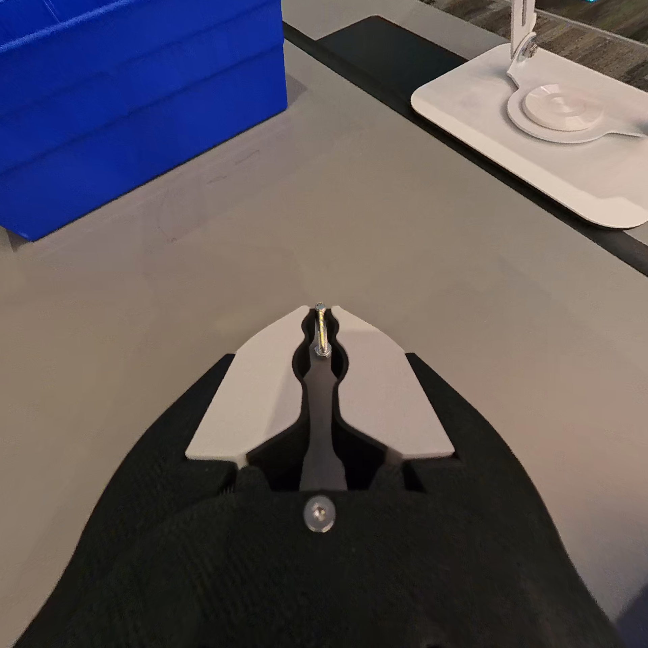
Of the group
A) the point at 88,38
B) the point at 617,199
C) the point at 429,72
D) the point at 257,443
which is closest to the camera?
the point at 257,443

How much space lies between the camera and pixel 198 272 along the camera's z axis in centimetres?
20.5

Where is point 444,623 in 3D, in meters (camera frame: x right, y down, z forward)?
(0.017, 0.042, 0.038)

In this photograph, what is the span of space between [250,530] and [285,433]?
0.90 inches

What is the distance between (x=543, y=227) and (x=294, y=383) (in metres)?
0.226

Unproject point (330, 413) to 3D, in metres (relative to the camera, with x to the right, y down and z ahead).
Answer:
(0.004, 0.052, 0.159)

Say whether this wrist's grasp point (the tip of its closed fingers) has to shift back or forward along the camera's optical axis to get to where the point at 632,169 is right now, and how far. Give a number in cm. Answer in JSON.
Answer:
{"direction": "forward", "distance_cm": 6.7}

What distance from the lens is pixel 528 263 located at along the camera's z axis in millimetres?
190

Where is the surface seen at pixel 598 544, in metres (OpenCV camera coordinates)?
(0.128, 0.103, 0.127)

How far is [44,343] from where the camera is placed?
18.9cm

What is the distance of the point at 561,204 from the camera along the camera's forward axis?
20.8 centimetres

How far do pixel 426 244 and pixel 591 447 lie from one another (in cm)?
15.2

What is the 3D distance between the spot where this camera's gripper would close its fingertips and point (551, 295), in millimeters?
155

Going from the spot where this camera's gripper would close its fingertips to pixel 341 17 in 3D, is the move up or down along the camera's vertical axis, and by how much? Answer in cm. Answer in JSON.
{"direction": "up", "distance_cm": 39.3}

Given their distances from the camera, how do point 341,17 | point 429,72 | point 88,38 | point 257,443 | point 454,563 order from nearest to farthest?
point 454,563 < point 257,443 < point 88,38 < point 429,72 < point 341,17

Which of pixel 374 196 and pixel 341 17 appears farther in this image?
pixel 341 17

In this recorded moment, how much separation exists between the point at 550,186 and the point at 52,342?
0.384m

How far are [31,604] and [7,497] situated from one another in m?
0.055

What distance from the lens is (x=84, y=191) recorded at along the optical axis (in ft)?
0.732

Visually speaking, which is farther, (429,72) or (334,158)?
(429,72)

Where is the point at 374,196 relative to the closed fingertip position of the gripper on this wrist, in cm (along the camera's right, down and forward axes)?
(4.3, -9.8, 7.9)

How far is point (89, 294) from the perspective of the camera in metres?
0.203

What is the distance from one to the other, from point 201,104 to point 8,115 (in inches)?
4.84

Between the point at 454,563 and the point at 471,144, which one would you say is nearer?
the point at 454,563

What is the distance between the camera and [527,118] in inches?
9.35

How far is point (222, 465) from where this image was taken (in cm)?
6.2

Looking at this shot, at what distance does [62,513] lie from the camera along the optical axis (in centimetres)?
14.6
